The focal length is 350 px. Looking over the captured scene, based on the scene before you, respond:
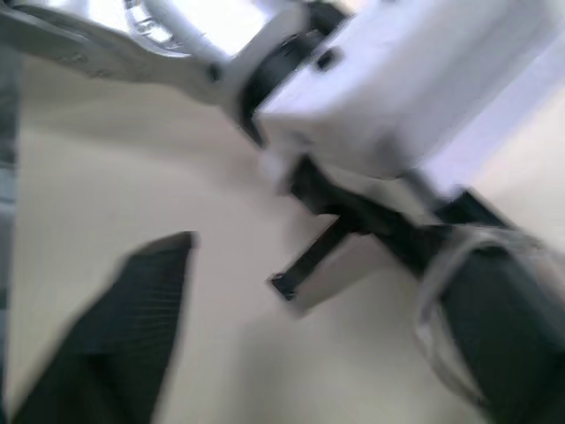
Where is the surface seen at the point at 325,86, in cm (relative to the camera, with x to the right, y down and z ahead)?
(1.0, -2.6, 7.3)

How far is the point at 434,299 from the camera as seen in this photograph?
3.46 inches

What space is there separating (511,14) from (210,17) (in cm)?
8.7

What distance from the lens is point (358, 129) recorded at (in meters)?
0.066

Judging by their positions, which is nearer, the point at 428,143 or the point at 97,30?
the point at 428,143

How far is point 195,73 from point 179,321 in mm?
85

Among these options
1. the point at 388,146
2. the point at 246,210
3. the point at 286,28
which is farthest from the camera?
the point at 246,210

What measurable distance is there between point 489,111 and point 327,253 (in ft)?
0.226

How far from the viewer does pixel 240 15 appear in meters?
0.111

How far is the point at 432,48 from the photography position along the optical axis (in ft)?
0.206

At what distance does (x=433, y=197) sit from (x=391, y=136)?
0.015m

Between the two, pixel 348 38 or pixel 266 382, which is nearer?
pixel 348 38

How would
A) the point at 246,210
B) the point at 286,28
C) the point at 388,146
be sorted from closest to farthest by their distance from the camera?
the point at 388,146 → the point at 286,28 → the point at 246,210

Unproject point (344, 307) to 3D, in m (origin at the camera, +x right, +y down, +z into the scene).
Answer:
(0.027, 0.038, 0.140)

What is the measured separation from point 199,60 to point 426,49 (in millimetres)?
80

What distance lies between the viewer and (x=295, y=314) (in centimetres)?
13.6

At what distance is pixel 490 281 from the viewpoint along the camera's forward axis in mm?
70

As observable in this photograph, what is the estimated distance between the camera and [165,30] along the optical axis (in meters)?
0.120

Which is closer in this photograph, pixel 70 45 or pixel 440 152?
pixel 440 152

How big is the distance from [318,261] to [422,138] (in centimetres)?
6.5

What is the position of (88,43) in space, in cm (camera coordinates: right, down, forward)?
(-7.2, -6.4, 13.2)

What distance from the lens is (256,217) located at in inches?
6.01

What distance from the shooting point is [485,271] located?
0.234 feet
